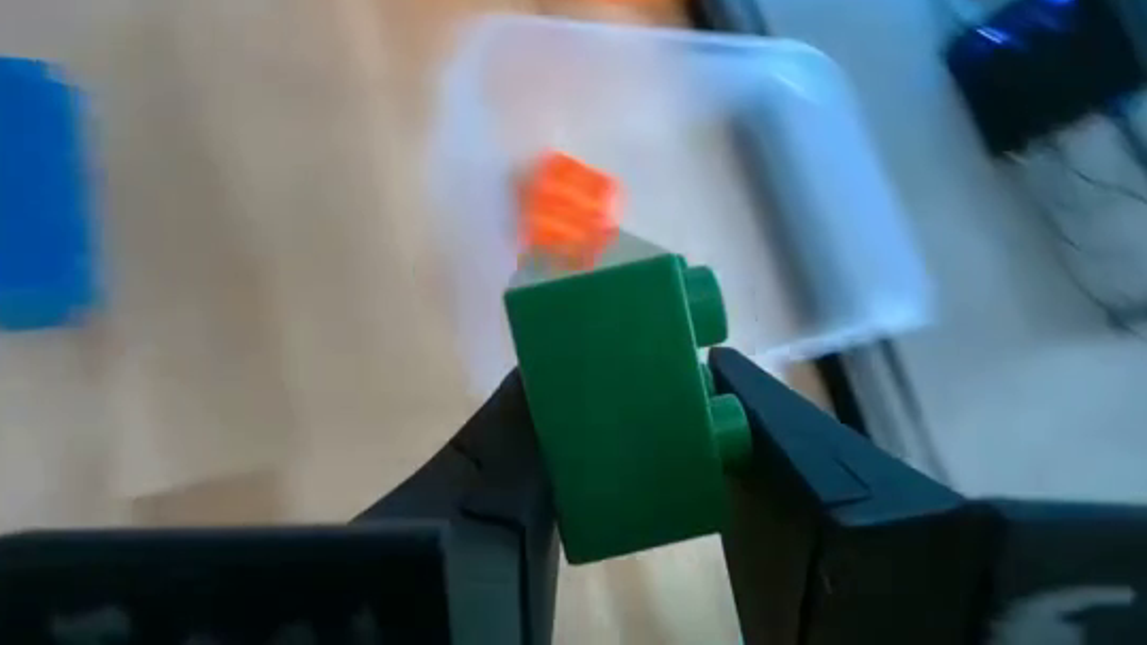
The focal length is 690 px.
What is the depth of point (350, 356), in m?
0.221
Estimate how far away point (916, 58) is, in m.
2.419
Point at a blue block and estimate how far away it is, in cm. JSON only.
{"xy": [20, 158], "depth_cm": 16.8}
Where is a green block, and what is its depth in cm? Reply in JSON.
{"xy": [616, 322], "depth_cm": 7.6}
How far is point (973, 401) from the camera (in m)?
1.854
